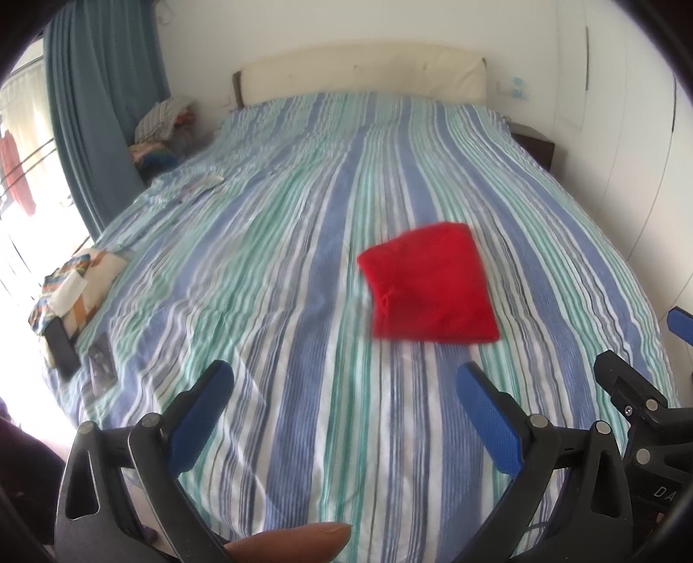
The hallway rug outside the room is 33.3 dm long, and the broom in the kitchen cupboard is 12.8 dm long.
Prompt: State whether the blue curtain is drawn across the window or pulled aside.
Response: The blue curtain is pulled aside.

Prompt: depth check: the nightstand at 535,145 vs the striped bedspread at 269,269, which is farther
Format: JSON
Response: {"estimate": "nightstand"}

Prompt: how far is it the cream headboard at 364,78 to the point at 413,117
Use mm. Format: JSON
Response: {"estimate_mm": 450}

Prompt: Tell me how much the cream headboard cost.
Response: Can't tell from the photo.

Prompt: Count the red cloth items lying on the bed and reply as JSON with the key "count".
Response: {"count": 1}

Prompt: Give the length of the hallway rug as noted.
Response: The hallway rug is 33.3 dm long.

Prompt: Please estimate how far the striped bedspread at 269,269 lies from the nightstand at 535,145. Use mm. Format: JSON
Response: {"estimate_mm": 1694}

